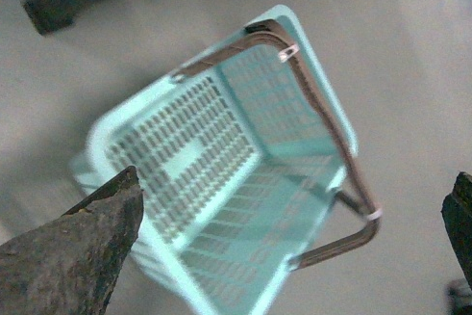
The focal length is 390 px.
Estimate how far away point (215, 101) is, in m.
0.70
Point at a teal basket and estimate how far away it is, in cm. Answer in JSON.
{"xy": [254, 85], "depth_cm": 69.8}
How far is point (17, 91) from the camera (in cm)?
51.3
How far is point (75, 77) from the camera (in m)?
0.56
